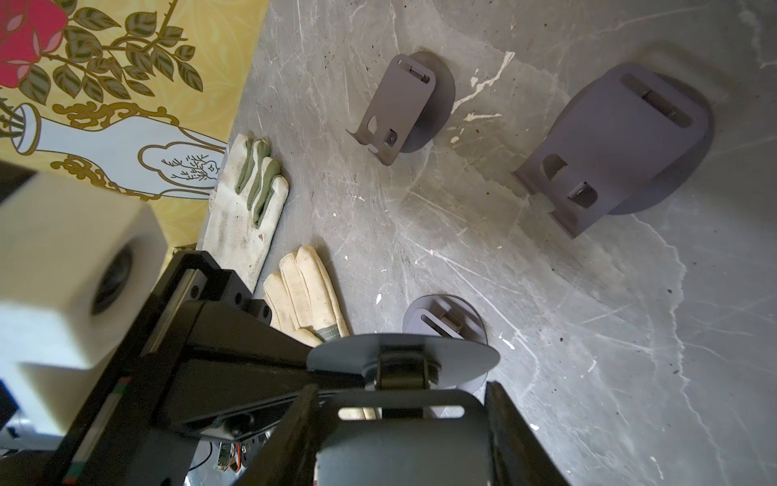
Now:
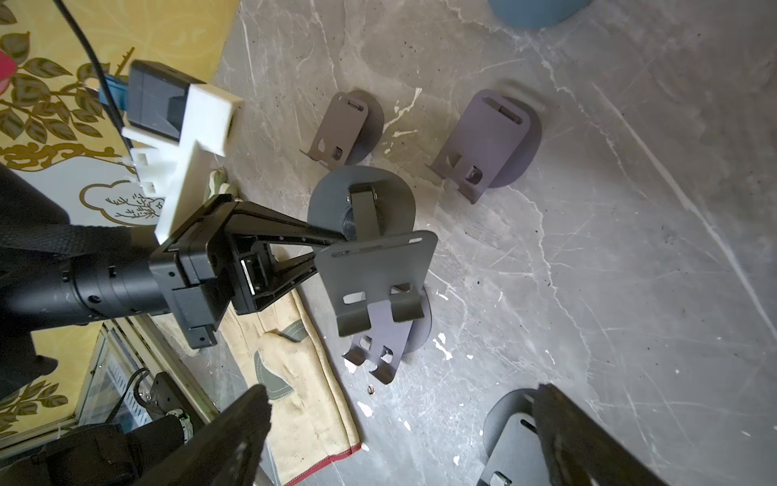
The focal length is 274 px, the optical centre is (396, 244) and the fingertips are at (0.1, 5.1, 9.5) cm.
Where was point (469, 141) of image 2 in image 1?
[582, 142]
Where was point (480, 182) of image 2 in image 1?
[591, 206]
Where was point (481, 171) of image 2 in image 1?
[596, 191]
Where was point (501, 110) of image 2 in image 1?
[648, 97]
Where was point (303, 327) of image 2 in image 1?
[338, 333]
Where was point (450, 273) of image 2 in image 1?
[522, 317]
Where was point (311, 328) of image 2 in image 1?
[346, 336]
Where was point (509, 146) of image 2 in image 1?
[657, 159]
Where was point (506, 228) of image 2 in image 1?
[619, 276]
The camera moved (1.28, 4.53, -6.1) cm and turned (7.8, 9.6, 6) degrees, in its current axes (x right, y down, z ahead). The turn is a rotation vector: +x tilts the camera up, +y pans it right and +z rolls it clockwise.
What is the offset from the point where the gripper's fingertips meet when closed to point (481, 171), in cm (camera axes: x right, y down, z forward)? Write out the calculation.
In image 1: (596, 191)
Lens distortion: small
With the camera's turn undone = (596, 191) rotated by (-7.8, -9.6, -6) degrees = (526, 216)
Shift in x = 526 - 481 = 45 px
Pixels from centre = 526 - 396 = 130 px
Depth = (focal length * move right - pixels from centre * move ahead) / shift = (274 * 1.28 - 130 * (-6.1)) / 45 = (350.72 - (-793)) / 45 = 1143.72 / 45 = 25.4 cm
Right of the camera: about 7.9 cm
Down from the camera: about -6.3 cm
From the fingertips = (right, down, depth) - fingertips = (7.9, -6.3, 25.4) - (0.1, 5.1, 9.5) = (7.8, -11.4, 15.9) cm
Between the fingers? no
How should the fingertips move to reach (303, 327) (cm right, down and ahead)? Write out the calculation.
In image 1: (338, 333)
Lens distortion: small
With the camera's turn undone = (338, 333) rotated by (-7.8, -9.6, -6) degrees = (296, 391)
Shift in y = 391 - 327 = 64 px
Pixels from centre = 391 - 244 = 147 px
Depth = (focal length * move down - pixels from centre * move ahead) / shift = (274 * 4.53 - 147 * (-6.1)) / 64 = (1241.22 - (-896.7)) / 64 = 2137.92 / 64 = 33.4 cm
Right of the camera: about -11.4 cm
Down from the camera: about 9.4 cm
From the fingertips = (right, down, depth) - fingertips = (-11.4, 9.4, 33.4) - (0.1, 5.1, 9.5) = (-11.5, 4.3, 23.9) cm
Between the fingers? no
